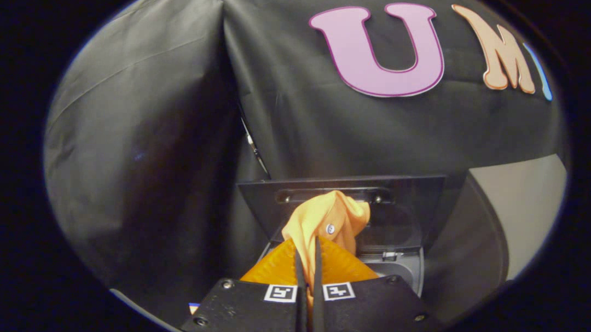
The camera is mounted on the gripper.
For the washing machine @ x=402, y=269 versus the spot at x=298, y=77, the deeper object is the spot at x=298, y=77.
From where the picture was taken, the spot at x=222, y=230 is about 0.444m away.
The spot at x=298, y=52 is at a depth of 0.376m.
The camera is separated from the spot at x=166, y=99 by 0.270m.
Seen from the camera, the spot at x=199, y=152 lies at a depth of 0.377m.
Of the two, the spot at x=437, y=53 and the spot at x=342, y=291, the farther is the spot at x=437, y=53.
